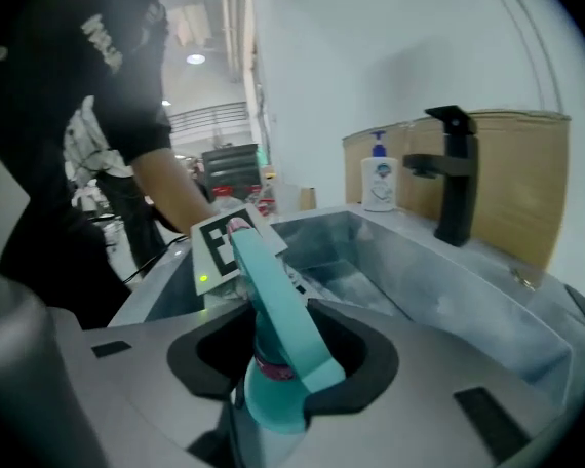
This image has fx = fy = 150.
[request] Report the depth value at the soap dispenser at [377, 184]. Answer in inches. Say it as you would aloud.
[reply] twelve inches
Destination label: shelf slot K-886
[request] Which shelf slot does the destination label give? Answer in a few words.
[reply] Shelf slot K-886
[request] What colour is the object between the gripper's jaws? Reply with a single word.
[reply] Teal
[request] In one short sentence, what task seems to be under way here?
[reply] A gripper seems to be handling an object at a sink.
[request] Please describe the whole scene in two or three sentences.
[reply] A wide-angle view looks past a gripper with dark jaws toward a grey sink with a black faucet and a white pump bottle with a blue top beside it. A sheet of cardboard leans against the pale wall behind the faucet. On the left is a person in dark clothing, with a cluttered room behind them.
